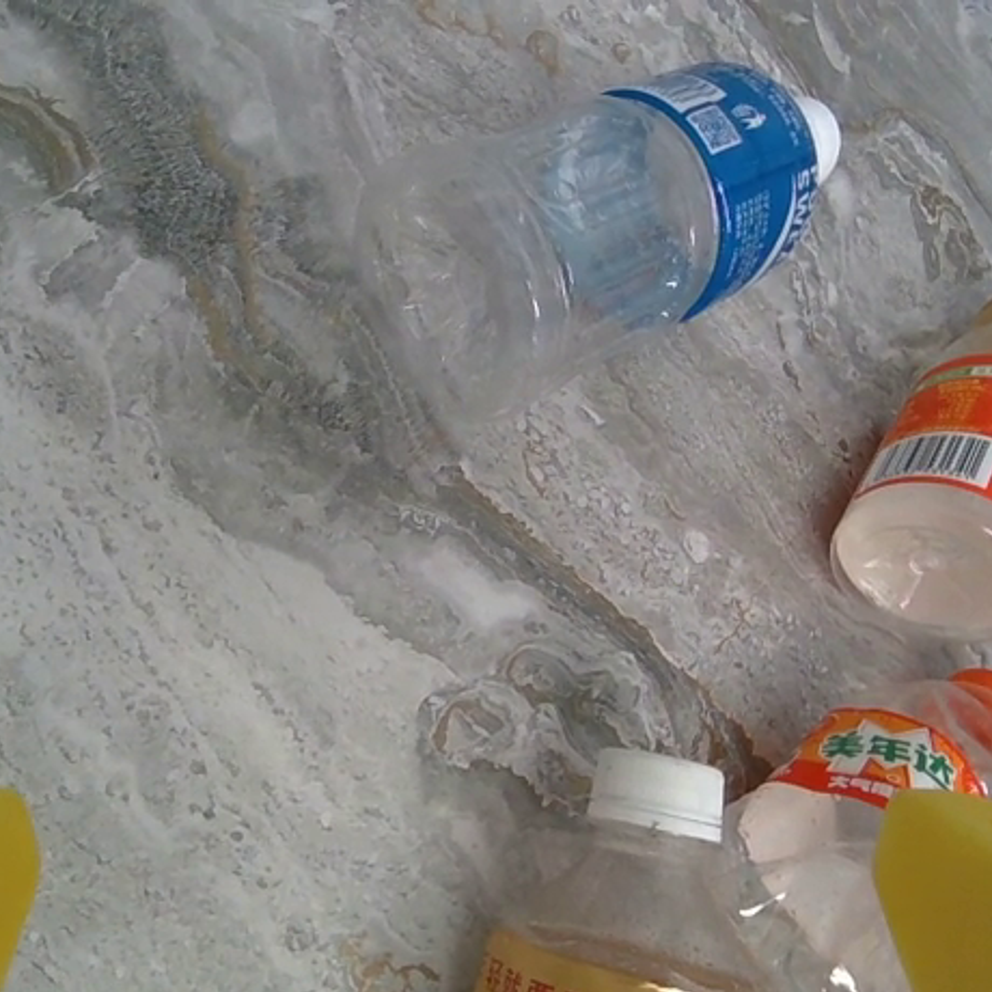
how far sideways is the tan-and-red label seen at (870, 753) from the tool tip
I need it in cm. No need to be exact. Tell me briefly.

It's 11 centimeters to the right.

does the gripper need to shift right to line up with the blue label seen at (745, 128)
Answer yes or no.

yes

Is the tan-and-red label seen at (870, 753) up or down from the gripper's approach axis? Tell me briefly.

It's down.

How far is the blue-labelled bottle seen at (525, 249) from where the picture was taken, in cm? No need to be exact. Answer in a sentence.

The camera is 18 centimeters from the blue-labelled bottle seen at (525, 249).

